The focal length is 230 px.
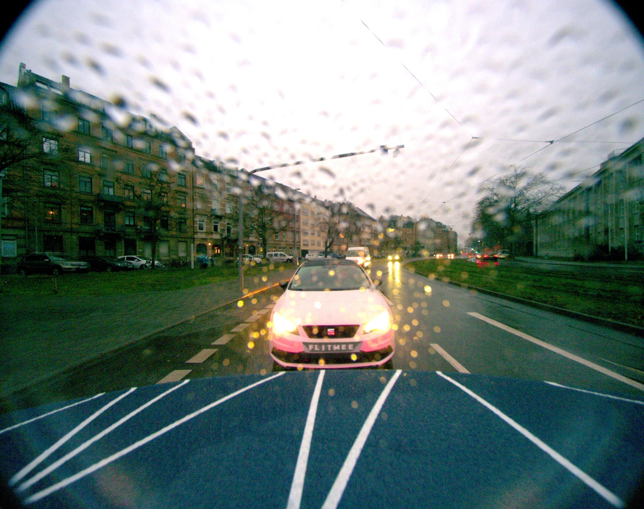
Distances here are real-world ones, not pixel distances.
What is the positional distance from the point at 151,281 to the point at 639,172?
4694 cm

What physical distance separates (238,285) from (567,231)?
62.4m

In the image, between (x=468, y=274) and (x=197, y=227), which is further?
(x=197, y=227)

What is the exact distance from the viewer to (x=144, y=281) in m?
13.4

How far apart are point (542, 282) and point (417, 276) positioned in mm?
6134

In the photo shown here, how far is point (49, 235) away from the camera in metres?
23.9

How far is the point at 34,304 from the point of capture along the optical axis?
24.2 ft

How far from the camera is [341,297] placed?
12.5 feet

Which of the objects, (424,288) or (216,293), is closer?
(216,293)

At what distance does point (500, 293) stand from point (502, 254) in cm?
5085

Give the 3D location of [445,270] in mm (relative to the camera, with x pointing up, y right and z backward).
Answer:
(-1117, 9984, -18473)

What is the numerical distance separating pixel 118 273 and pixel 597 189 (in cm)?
6010

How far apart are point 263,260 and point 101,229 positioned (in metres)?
19.2

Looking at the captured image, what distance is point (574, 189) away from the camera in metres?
40.0

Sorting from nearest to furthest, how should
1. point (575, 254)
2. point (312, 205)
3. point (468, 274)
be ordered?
1. point (468, 274)
2. point (575, 254)
3. point (312, 205)

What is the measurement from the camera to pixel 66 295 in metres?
8.79

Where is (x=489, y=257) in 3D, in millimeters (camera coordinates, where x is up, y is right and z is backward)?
(-61, 25614, -34939)

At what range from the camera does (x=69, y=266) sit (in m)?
16.1

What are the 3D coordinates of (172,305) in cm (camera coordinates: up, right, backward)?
(-161, -509, -763)

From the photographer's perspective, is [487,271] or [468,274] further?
[487,271]

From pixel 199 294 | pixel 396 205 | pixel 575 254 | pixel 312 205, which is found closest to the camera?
pixel 199 294

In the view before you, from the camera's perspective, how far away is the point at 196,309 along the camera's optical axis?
7246mm

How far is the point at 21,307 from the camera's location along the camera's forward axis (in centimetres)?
689
